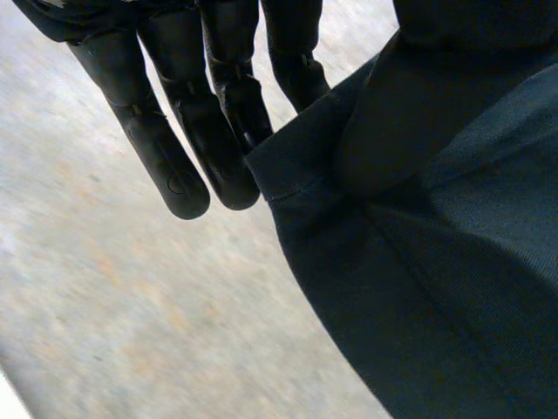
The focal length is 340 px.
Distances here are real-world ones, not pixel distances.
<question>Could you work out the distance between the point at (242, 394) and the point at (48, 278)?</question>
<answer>40 cm</answer>
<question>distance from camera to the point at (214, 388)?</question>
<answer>59 cm</answer>
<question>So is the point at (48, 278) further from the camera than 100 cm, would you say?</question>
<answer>No</answer>
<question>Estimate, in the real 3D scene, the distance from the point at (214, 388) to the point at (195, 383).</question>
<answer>3 cm</answer>
